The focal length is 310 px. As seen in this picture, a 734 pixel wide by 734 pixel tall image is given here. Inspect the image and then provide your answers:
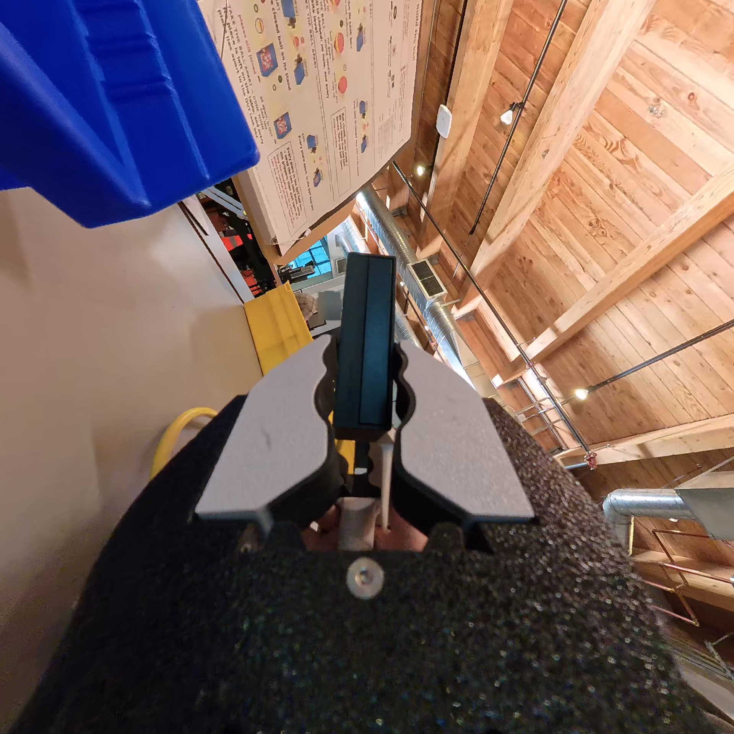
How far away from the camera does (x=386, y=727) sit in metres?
0.036

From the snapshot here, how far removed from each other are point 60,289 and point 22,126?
0.073m

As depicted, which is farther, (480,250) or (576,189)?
(480,250)

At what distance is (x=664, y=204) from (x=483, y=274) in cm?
192.5

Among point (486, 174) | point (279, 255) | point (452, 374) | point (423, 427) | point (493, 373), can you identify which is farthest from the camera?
point (493, 373)

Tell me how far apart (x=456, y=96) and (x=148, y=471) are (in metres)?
4.212

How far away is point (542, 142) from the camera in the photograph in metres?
2.453

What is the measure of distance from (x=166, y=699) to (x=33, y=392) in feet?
0.380

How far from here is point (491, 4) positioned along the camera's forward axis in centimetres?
257.9

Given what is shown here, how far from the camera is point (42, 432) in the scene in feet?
0.337

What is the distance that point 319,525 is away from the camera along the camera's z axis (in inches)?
9.50

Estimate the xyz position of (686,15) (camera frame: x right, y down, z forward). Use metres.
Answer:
(1.820, -2.000, 1.753)

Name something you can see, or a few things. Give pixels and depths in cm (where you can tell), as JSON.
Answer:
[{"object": "beige table", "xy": [99, 337], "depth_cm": 15.0}, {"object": "blue bin", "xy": [99, 99], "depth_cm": 12.7}, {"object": "yellow bin", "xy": [278, 329], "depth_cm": 57.7}, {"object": "black switch", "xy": [367, 302], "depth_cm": 13.5}, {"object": "yellow cord", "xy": [174, 432]}, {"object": "printed board", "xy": [329, 99], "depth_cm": 44.3}]

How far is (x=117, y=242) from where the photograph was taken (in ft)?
0.674

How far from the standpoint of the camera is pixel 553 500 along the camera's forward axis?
0.212 feet

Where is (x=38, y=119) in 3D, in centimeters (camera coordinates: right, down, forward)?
(-9.1, -6.9, 8.6)

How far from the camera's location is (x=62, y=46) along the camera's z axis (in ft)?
0.423

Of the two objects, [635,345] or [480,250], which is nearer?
[635,345]
